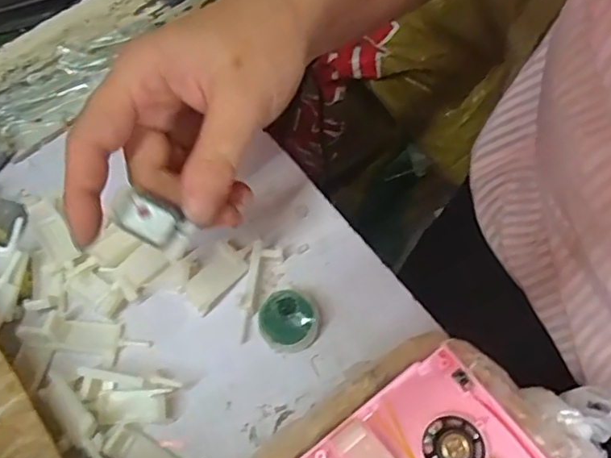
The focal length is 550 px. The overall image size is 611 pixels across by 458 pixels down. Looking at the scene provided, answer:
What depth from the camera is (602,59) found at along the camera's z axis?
21.7 centimetres

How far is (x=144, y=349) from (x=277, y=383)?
0.265ft

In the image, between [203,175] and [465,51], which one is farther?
[465,51]

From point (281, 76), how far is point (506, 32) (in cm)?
48.3

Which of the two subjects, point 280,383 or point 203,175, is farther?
point 280,383

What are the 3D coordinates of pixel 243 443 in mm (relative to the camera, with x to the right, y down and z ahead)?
(-33, 116, 295)

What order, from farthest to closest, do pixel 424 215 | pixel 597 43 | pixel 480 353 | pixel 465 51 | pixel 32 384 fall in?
pixel 424 215 → pixel 465 51 → pixel 32 384 → pixel 480 353 → pixel 597 43

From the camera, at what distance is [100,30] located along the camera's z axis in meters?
0.397

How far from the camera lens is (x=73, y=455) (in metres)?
0.284

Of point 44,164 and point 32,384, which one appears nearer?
point 32,384

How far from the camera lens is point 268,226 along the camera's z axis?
1.129 ft

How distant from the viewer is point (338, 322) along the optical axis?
315 millimetres

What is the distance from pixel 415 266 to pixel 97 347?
305mm

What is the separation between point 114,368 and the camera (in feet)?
1.033

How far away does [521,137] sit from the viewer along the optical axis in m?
0.376

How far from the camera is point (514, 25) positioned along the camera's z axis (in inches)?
24.97

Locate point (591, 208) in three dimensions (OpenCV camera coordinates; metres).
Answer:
(0.127, -0.009, 0.246)

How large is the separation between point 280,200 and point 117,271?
0.357 ft

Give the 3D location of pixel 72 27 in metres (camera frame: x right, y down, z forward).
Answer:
(-0.170, -0.147, 0.398)

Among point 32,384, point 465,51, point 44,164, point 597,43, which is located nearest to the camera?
point 597,43

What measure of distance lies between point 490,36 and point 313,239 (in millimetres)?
421

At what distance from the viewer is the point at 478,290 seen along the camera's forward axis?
0.517 metres

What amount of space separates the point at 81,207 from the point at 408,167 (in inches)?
34.00
